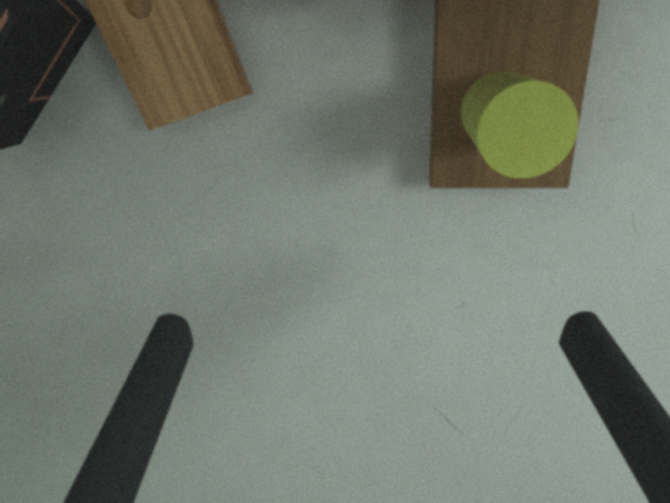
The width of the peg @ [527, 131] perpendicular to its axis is 0.028 m.
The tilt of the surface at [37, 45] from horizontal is 90 degrees.
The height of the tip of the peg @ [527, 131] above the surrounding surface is 0.048 m.
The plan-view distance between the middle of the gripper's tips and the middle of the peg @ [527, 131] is 0.064 m.
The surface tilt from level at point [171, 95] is 0 degrees.
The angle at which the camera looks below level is 63 degrees.
